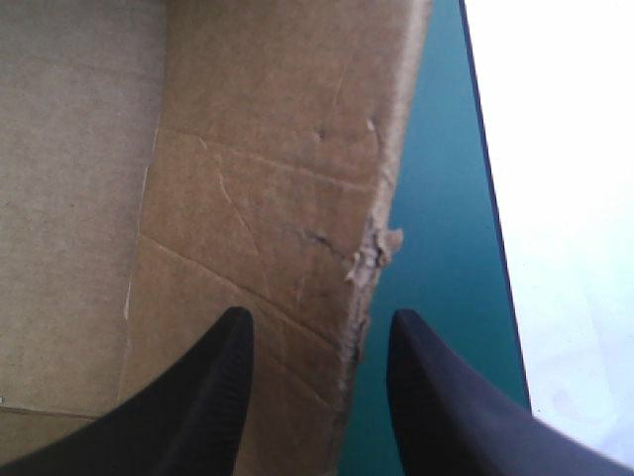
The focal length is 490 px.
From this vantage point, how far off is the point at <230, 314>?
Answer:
That's 11.2 cm.
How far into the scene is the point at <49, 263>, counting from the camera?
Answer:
About 21.6 cm from the camera.
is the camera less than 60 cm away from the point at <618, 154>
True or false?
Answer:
true
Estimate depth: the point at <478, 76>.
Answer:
About 23.2 cm.
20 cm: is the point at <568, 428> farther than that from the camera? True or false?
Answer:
true
